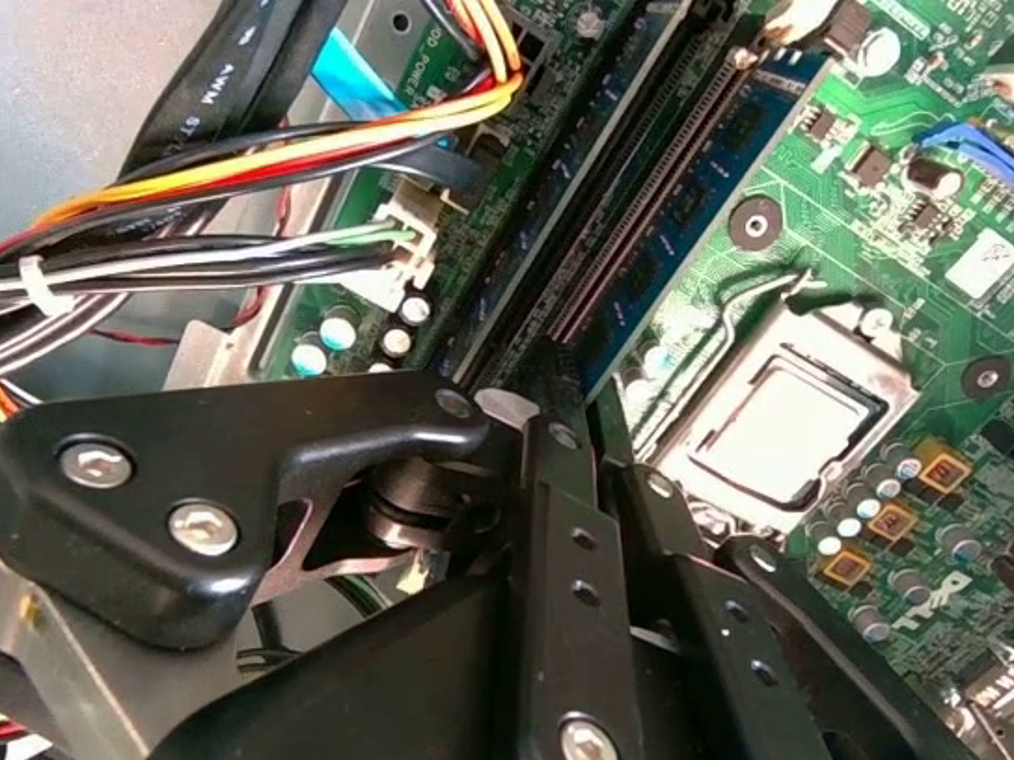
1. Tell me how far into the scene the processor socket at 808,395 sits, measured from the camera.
18 centimetres.
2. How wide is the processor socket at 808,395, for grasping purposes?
5 centimetres.
